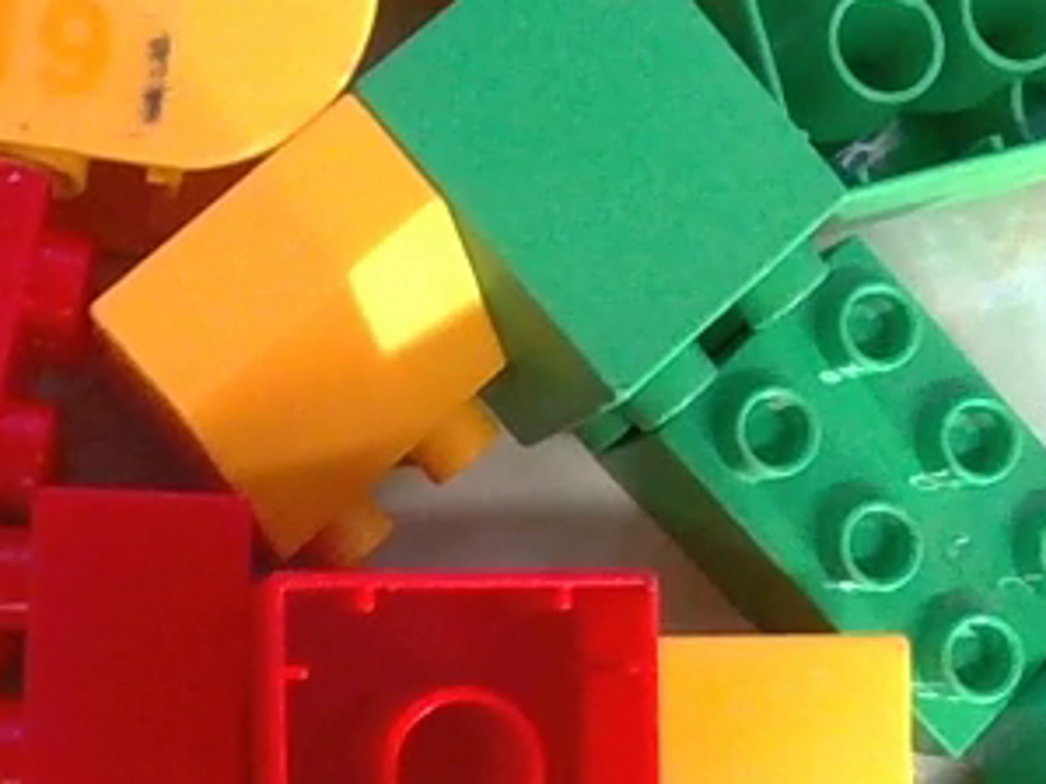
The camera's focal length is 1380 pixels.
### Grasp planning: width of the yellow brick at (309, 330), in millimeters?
31 mm.

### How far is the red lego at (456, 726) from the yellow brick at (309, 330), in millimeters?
39 mm.

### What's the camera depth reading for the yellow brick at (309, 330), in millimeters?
125 mm.

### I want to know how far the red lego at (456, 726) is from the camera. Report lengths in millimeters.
113 mm.

